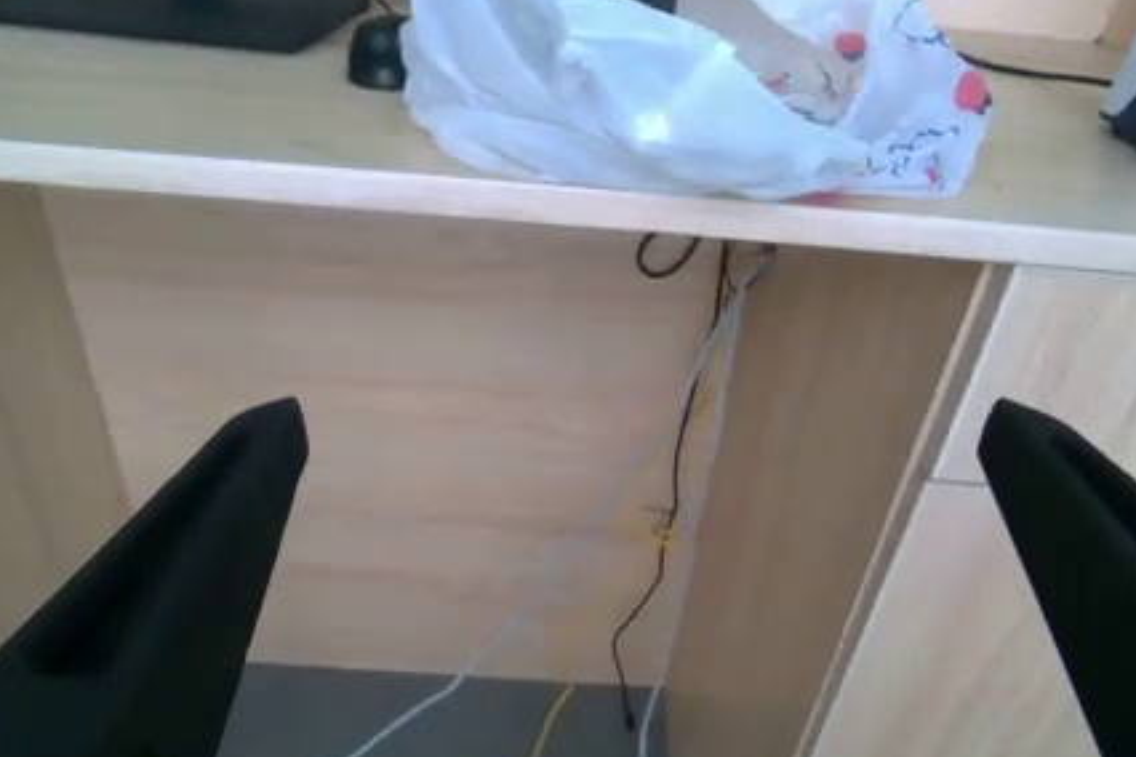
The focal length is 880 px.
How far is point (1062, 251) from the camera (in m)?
0.40
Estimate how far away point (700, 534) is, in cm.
107.0
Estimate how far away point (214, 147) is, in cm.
40.2
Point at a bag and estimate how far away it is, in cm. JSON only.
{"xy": [668, 86], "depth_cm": 30.6}
